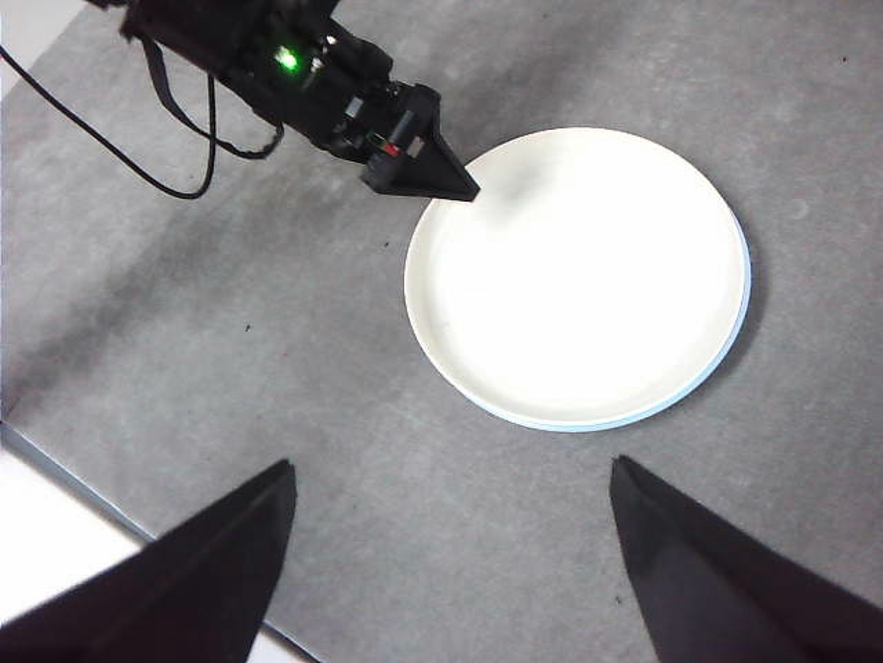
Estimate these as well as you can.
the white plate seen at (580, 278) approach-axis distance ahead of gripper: 282 mm
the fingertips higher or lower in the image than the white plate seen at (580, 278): lower
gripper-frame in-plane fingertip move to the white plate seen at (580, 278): 82 mm to the right, 42 mm down
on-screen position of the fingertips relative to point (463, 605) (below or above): above
